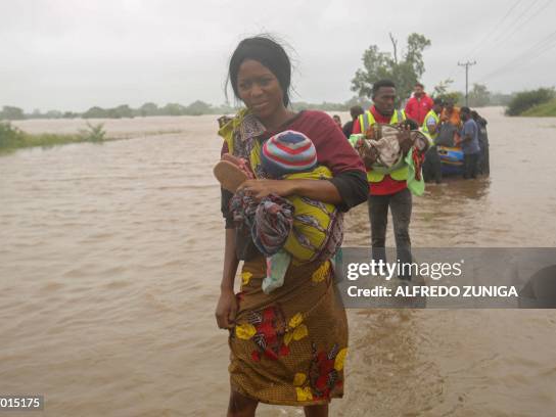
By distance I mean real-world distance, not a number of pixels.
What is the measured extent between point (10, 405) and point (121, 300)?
1644mm

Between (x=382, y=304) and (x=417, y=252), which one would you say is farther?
(x=417, y=252)

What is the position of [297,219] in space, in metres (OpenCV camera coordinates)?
(0.07, 0.04, 1.75)

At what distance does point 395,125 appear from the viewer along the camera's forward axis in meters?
4.05

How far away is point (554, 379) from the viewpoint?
116 inches

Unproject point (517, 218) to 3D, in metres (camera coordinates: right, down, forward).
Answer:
(3.32, 0.13, 7.04)

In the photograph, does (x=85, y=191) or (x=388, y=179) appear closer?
(x=388, y=179)

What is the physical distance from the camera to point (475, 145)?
408 inches

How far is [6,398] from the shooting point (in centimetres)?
312

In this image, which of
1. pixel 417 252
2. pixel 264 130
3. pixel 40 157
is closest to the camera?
pixel 264 130

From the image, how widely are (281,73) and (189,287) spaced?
11.0 ft

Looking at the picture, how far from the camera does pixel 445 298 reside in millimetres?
4294

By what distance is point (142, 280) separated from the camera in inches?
205

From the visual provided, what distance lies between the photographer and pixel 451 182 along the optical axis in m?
10.6

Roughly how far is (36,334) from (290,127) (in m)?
3.10

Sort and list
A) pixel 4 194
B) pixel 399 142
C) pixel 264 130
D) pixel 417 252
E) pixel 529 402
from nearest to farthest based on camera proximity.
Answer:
pixel 264 130 → pixel 529 402 → pixel 399 142 → pixel 417 252 → pixel 4 194

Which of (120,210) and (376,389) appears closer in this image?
(376,389)

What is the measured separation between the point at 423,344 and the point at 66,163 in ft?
58.2

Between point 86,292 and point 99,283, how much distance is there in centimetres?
26

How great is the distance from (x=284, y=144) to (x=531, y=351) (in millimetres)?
2539

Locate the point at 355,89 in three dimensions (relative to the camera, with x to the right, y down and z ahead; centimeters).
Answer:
(533, -822, 3511)

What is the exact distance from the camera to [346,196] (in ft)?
6.04

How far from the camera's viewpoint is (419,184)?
4033mm
